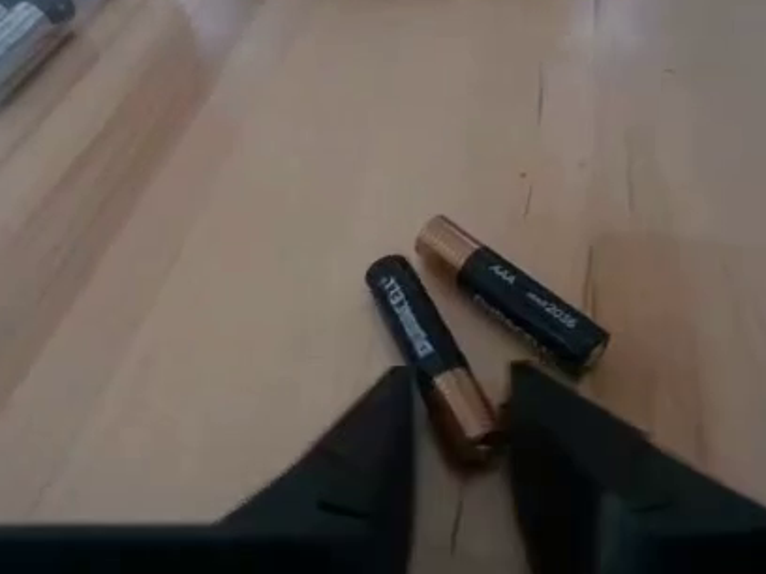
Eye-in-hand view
Question: I need the length of the black-and-copper battery @ [547, 321].
Answer: 44 mm.

